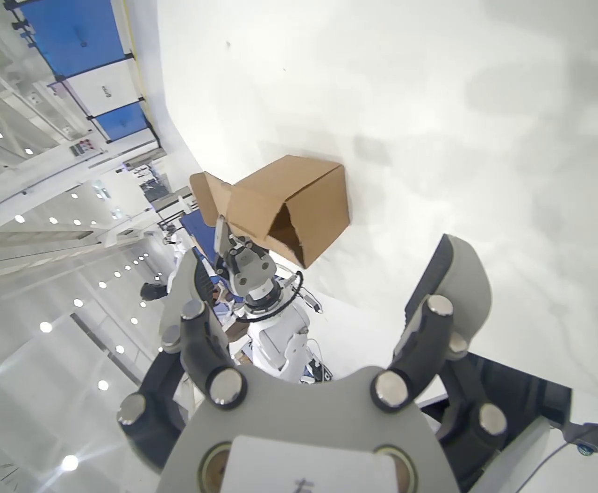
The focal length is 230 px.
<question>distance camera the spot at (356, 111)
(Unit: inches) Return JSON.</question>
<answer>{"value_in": 6.9}</answer>
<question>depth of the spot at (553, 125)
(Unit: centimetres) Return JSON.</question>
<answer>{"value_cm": 9.8}</answer>
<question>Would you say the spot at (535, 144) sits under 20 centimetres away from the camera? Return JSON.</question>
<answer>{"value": true}</answer>
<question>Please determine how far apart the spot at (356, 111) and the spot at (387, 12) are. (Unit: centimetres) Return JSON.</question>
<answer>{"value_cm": 6.2}</answer>
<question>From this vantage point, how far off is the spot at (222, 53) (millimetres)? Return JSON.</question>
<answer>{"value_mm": 274}</answer>
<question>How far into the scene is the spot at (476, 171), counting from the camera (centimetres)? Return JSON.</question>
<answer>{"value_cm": 13.5}</answer>
